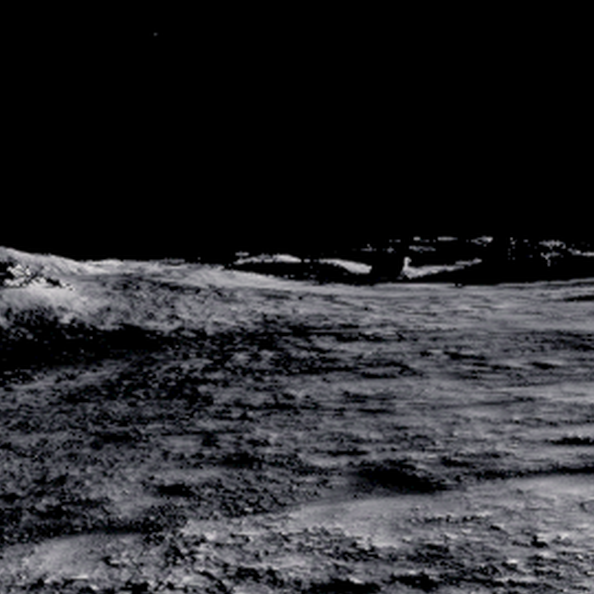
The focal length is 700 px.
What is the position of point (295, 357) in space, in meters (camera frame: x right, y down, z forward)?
(-0.02, 1.81, 19.51)

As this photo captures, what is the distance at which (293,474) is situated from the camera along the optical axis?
282 inches

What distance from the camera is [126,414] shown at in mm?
13369

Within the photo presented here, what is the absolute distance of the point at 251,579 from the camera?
4.07m

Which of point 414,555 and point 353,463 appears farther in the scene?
point 353,463

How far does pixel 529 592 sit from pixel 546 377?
9825 millimetres

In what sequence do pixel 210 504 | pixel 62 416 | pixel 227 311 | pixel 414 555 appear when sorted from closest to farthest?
pixel 414 555 → pixel 210 504 → pixel 62 416 → pixel 227 311

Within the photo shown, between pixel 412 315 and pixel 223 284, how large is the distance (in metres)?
27.5

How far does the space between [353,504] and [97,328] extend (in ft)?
101

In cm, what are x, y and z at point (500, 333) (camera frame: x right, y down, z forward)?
(596, 123, 2086)

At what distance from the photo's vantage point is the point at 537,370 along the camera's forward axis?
13282 millimetres

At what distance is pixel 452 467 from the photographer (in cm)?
657

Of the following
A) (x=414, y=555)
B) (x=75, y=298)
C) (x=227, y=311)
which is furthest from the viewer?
(x=75, y=298)

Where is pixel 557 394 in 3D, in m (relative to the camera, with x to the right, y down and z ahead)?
(3.74, 1.46, 10.04)

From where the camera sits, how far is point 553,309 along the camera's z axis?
94.3 ft

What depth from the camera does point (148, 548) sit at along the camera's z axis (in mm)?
5288

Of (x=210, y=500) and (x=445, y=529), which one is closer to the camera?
(x=445, y=529)

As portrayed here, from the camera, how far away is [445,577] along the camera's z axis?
3.60 m

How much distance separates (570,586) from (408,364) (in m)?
12.7

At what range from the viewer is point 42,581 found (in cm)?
475

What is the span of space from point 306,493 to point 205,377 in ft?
37.3

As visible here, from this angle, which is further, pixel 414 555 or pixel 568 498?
pixel 568 498

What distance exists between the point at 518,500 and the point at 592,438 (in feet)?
7.35
